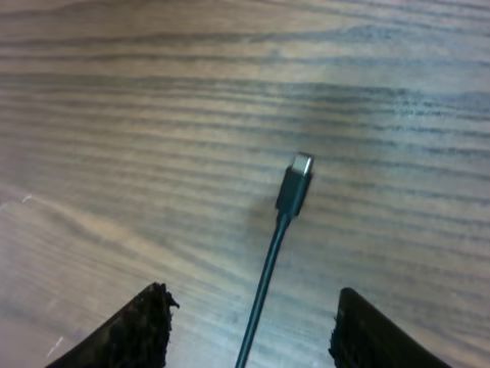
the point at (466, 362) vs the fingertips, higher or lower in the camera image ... Lower
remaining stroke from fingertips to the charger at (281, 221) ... 6.3 cm
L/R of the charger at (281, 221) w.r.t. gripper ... Right
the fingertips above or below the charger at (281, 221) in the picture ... Below
